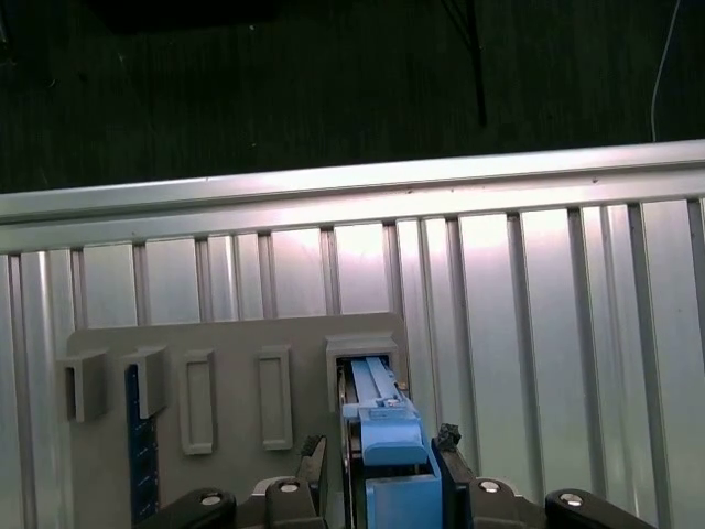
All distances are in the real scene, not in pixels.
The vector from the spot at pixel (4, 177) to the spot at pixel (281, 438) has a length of 1.22 m.
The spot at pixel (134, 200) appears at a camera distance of 0.27 m.
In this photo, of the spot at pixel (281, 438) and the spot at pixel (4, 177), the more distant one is the spot at pixel (4, 177).
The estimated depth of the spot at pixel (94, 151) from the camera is 1.09 m.
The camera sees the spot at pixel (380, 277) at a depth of 0.28 m.
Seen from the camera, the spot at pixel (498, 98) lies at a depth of 1.13 m.
